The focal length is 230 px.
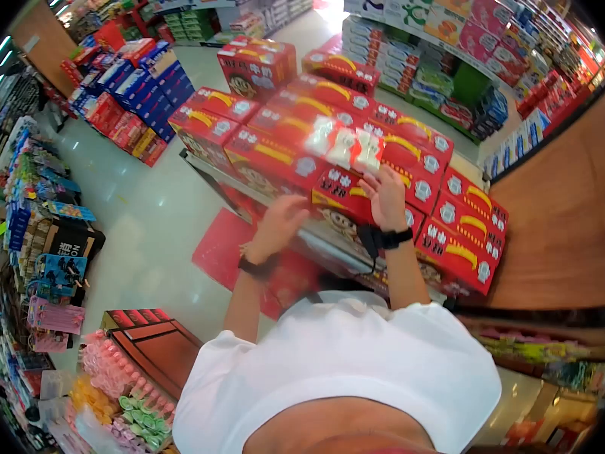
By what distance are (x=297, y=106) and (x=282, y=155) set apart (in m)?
0.173

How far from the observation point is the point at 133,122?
133.0cm

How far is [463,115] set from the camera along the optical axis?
151.8cm

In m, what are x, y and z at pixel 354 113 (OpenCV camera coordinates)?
(0.149, -0.328, 0.602)

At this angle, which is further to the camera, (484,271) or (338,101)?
(338,101)

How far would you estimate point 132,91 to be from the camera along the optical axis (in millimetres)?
1128

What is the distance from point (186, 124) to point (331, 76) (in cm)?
50.4

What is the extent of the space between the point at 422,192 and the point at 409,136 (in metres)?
0.175

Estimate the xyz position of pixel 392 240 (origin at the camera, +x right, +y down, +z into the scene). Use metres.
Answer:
(0.166, 0.025, 0.403)

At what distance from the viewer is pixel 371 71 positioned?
644mm

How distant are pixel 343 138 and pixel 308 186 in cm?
15.1

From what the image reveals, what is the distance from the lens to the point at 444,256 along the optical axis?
492 mm

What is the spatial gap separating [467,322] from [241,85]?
128.9 cm

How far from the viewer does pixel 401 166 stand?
55.3cm

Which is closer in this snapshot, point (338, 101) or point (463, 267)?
point (463, 267)

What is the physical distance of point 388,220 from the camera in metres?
0.410

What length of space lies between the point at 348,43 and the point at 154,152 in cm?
199.2

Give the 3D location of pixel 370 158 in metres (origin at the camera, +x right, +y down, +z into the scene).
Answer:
(0.161, -0.162, 0.514)

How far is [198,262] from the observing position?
63.27 inches

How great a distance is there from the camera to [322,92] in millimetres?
619
